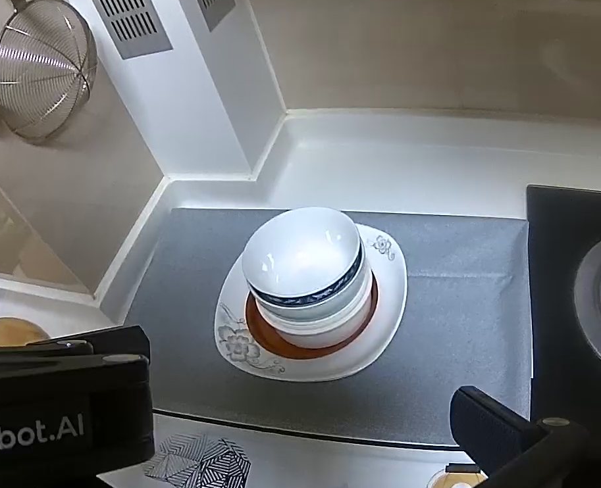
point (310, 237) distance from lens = 49cm.
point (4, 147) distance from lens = 44cm.
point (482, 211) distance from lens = 60cm.
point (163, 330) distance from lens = 59cm.
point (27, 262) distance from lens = 58cm.
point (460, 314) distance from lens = 51cm.
